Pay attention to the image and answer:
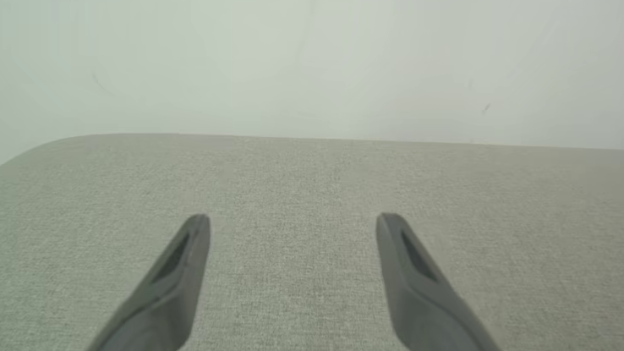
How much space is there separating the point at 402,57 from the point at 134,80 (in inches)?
15.76

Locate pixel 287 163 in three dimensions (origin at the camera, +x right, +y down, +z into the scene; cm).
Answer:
(-2.4, -1.1, 40.5)

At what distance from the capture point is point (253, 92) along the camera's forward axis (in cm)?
62.8

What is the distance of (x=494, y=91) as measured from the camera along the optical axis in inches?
25.08

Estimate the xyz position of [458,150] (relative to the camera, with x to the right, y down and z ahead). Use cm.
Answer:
(16.0, -2.6, 45.9)

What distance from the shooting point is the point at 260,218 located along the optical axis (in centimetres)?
30.9

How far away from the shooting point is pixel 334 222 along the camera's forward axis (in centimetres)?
30.8

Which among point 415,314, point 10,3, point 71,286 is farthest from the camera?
point 10,3

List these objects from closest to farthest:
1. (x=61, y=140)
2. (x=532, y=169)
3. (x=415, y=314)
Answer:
(x=415, y=314) → (x=532, y=169) → (x=61, y=140)

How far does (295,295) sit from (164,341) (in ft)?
0.562

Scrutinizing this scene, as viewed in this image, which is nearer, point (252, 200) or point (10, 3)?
point (252, 200)

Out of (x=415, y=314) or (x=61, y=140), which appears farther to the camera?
(x=61, y=140)

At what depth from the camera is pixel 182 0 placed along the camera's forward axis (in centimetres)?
57.5

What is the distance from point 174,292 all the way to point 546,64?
68.1 cm

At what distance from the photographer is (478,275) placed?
0.264 metres

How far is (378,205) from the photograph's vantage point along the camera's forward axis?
0.332m

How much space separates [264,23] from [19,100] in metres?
0.402

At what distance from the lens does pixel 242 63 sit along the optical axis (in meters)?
0.611

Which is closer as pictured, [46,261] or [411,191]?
[46,261]

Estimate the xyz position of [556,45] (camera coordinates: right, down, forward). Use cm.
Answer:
(34.7, -18.5, 61.1)

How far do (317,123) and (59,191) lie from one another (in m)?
0.394

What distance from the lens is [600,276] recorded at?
0.879 ft

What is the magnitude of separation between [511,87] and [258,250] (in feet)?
1.714
